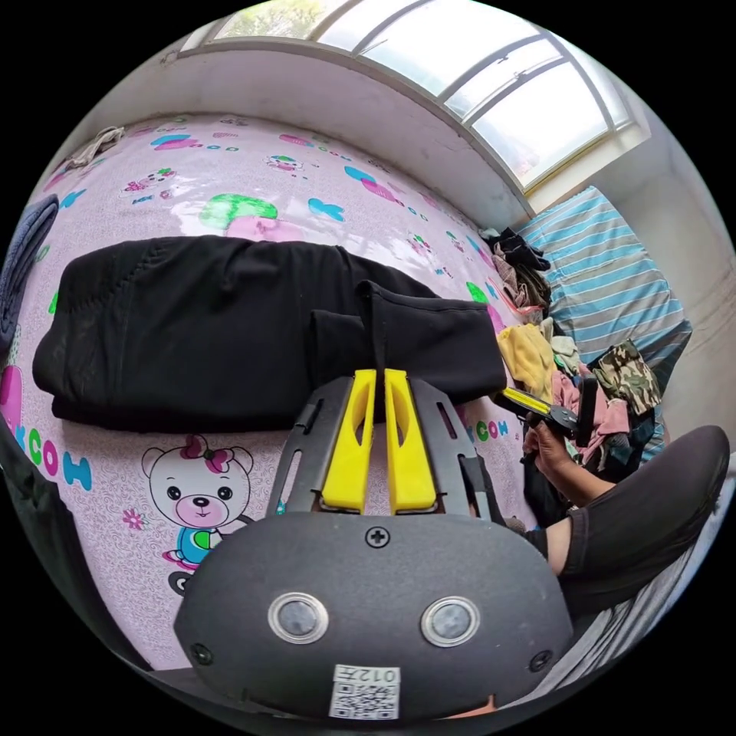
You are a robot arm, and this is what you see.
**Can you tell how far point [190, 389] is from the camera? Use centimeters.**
15.9

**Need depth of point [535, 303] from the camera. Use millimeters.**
1011

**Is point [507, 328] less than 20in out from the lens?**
nope

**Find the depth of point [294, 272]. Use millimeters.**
252

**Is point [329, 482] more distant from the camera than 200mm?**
nope

